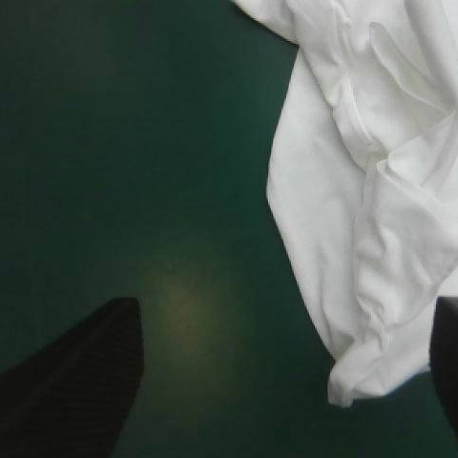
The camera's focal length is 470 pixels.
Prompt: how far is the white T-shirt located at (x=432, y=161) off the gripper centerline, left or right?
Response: right: 8.6 cm

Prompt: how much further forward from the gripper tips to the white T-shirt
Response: roughly 16.5 cm

